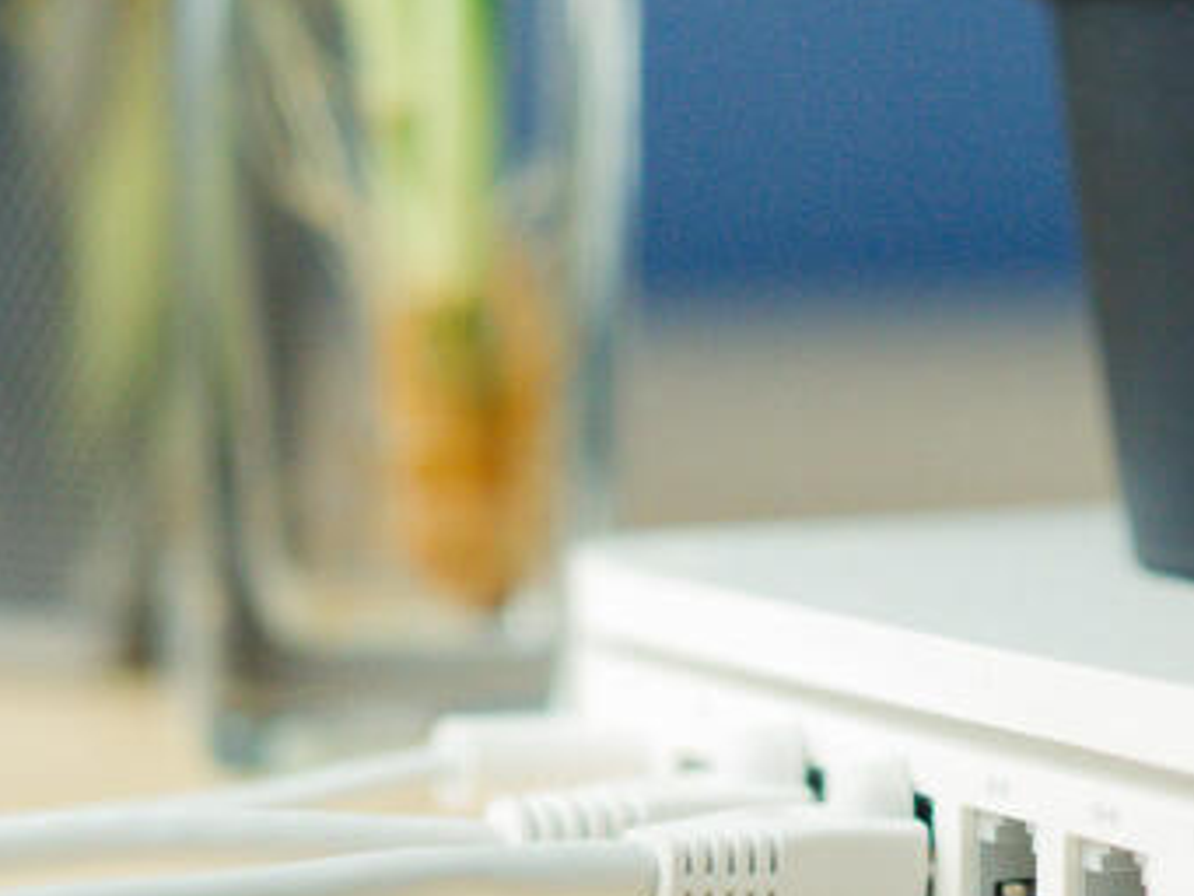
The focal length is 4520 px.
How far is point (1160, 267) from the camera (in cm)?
47.8
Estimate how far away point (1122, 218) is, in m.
0.482
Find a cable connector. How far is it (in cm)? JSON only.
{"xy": [635, 806], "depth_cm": 45.2}
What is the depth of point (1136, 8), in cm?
47.2
